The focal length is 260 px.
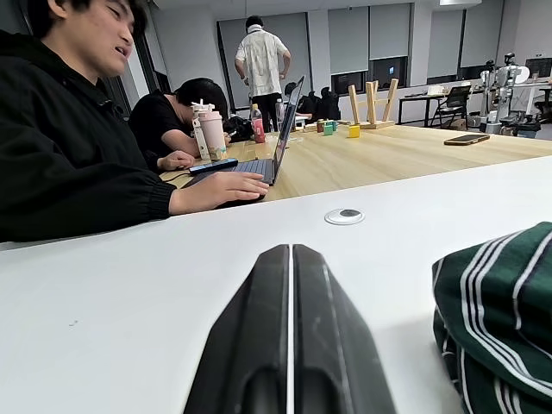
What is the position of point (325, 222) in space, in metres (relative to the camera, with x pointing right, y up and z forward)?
(0.057, 0.003, 0.344)

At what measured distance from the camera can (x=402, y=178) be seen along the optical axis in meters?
0.50

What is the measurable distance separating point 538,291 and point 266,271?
0.12 meters

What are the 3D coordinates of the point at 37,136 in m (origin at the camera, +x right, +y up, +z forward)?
(-0.367, 0.133, 0.388)

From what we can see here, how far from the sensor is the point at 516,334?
0.386 ft

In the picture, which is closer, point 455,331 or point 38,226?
point 455,331

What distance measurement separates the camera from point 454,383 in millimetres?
143

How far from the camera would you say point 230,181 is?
0.46 m

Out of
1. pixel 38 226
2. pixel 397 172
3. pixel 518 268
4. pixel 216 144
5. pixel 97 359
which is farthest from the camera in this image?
pixel 216 144

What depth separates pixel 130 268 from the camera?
298 millimetres

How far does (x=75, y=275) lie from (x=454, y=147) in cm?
79.4

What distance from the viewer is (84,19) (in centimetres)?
55.2

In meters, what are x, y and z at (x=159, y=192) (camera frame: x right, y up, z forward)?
(-0.200, 0.054, 0.425)

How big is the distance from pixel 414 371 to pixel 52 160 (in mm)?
502

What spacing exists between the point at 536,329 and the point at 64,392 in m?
0.27

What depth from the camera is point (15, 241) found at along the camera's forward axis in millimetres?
403

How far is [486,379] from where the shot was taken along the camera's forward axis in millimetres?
119

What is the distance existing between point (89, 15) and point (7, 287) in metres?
0.59

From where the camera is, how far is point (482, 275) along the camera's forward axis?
12.9 cm

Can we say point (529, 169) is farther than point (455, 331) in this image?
Yes

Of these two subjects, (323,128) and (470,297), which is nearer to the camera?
(470,297)

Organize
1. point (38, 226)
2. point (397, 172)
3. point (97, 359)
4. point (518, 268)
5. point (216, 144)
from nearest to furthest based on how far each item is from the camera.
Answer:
1. point (518, 268)
2. point (97, 359)
3. point (38, 226)
4. point (397, 172)
5. point (216, 144)

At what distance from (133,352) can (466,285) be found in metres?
0.22
